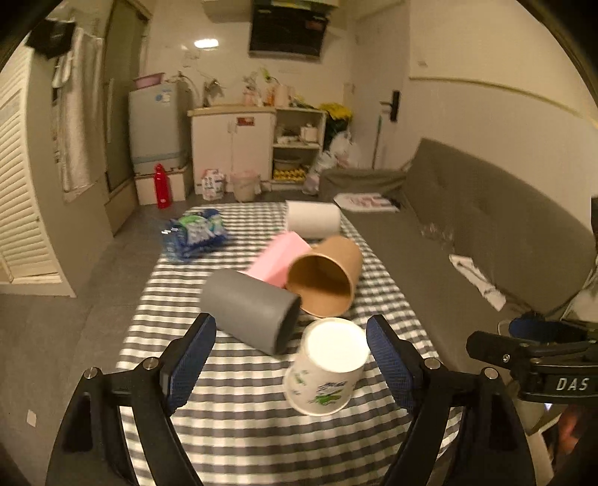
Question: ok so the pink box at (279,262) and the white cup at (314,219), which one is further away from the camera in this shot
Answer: the white cup

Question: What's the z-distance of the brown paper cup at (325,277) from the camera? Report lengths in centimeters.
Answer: I'd estimate 34.5 centimeters.

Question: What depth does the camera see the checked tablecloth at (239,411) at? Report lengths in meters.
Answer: I'd estimate 0.176 meters.

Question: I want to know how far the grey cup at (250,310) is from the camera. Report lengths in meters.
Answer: About 0.211 meters from the camera.

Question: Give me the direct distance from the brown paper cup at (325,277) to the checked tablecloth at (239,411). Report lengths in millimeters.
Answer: Straight line: 227 millimeters.

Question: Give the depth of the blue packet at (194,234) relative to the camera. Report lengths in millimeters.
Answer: Somewhere near 347 millimeters.

